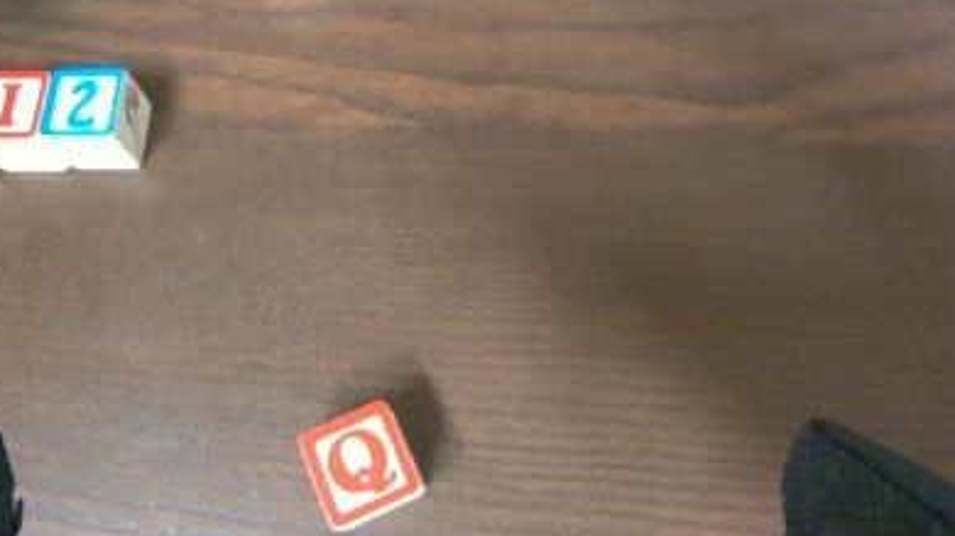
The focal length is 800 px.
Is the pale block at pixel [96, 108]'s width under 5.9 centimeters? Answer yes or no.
yes
